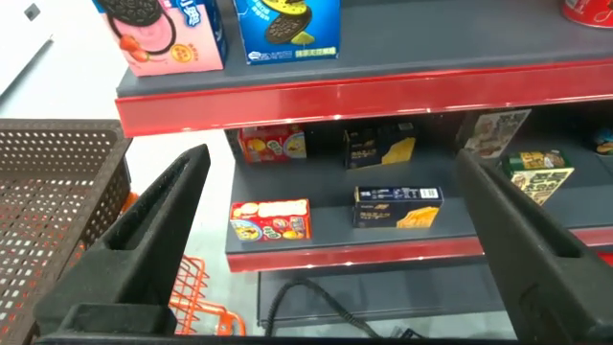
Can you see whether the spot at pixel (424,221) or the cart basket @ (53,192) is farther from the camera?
The spot at pixel (424,221).

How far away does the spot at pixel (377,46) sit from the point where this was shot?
33.4 cm.

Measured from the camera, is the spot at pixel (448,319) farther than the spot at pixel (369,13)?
Yes.

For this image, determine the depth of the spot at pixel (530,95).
31.8 cm.

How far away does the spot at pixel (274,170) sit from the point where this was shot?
82.4 cm.

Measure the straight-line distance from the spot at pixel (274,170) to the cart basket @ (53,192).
47.3 cm.

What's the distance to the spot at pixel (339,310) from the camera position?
102.9 cm.

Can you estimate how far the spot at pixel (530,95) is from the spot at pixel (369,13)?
20.5 cm.

